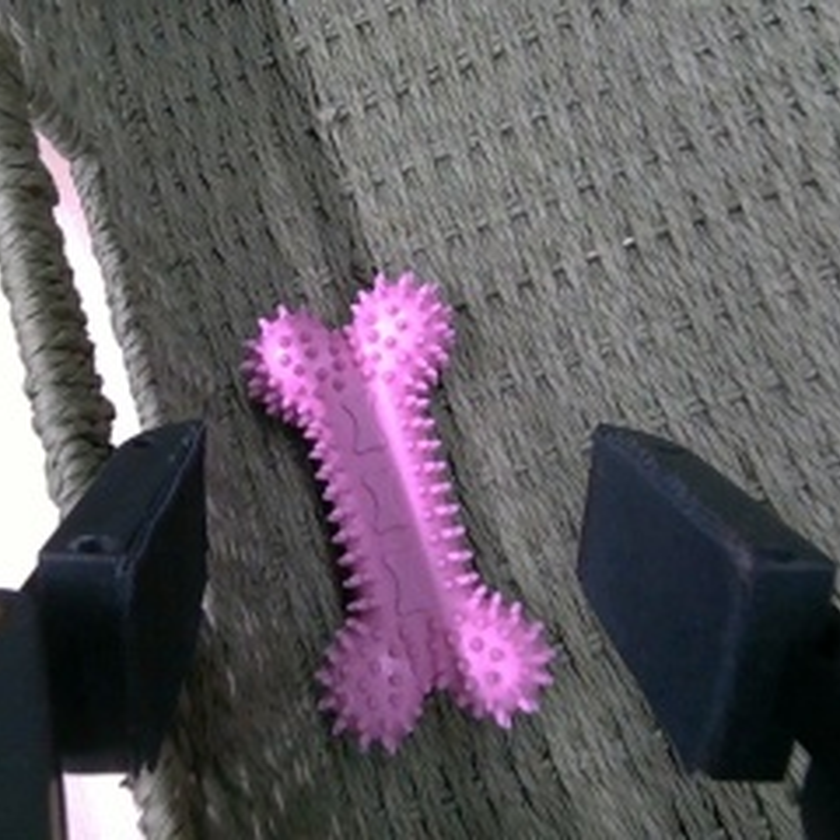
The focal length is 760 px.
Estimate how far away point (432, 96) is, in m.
0.237
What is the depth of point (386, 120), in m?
0.238
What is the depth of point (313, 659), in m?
0.213
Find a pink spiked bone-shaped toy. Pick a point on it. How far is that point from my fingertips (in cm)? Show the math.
Where the fingertips would meet: at (381, 464), depth: about 11.2 cm
Pink spiked bone-shaped toy: at (432, 635), depth: about 18.4 cm
Ahead = object depth - fingertip depth = 18.4 - 11.2 = 7.2 cm
Right of the fingertips: about 1.8 cm
Down from the fingertips: about 4.6 cm
Distance = sqrt(ahead^2 + right^2 + down^2) = sqrt(7.2^2 + 1.8^2 + 4.6^2) = 8.7 cm
